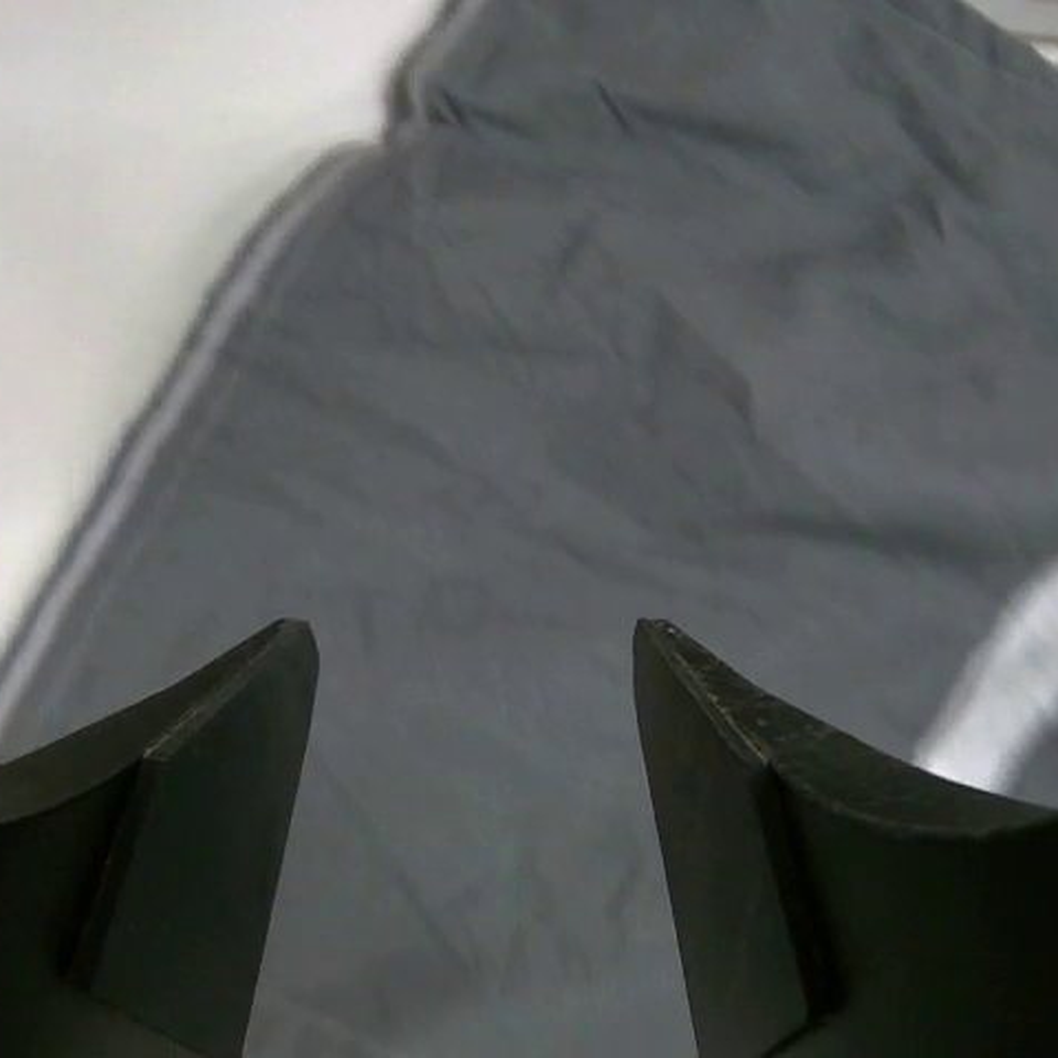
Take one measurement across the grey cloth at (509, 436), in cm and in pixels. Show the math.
Real span ≈ 32.2 cm
Edges: (257, 236), (910, 753)
Span in the image = √((910 − 257)² + (753 − 236)²) = 833 px
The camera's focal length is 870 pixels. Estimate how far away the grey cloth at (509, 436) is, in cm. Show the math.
Distance = focal length × real span / span in the image = 870 × 32.2 / 833 = 33.6 cm
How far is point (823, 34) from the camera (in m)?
0.357
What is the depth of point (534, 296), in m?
0.331
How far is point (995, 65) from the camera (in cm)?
36.7
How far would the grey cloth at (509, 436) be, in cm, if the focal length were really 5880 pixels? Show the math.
Distance = focal length × real span / span in the image = 5880 × 32.2 / 833 = 227.3 cm
